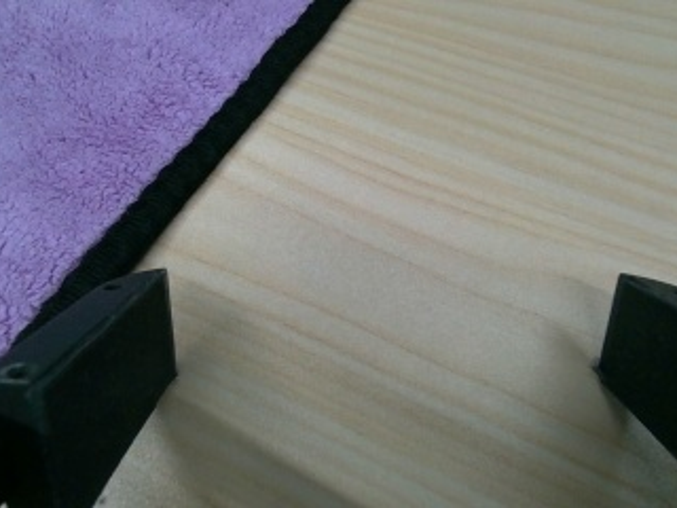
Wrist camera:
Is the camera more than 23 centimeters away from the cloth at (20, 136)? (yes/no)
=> no
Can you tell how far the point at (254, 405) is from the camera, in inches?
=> Estimated at 3.7 inches.
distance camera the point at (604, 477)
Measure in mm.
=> That's 88 millimeters.
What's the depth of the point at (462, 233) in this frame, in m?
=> Somewhere near 0.113 meters.
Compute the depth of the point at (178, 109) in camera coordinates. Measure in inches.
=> 5.2 inches, roughly.
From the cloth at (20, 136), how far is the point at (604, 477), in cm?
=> Straight line: 16.4 centimeters.
